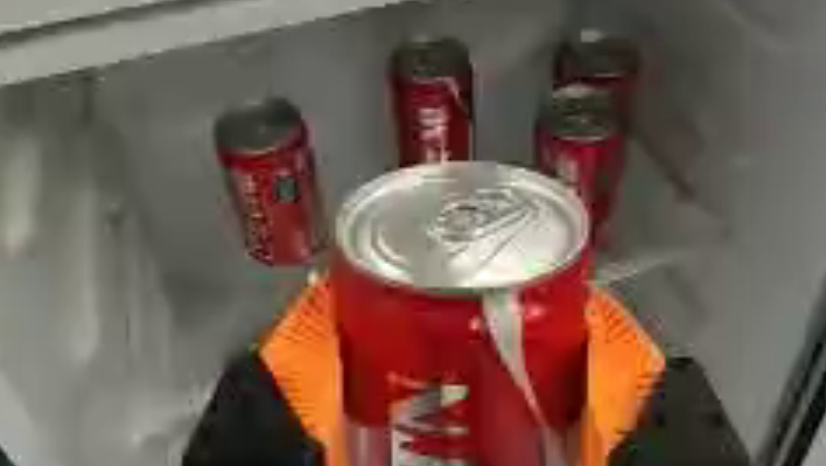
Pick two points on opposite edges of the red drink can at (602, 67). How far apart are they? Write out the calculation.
True size ≈ 5.8 cm
Edge pixels: (564, 43), (635, 88)
Size in the image = √((635 - 564)² + (88 - 43)²) = 84 px
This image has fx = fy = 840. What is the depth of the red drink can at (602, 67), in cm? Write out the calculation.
Depth = focal length · true size / size in the image = 840 · 5.8 / 84 = 58.0 cm
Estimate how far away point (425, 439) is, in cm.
16.7
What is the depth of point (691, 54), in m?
0.54
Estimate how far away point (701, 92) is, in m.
0.54
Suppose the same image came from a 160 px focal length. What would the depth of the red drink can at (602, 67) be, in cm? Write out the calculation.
Depth = focal length · true size / size in the image = 160 · 5.8 / 84 = 11.0 cm
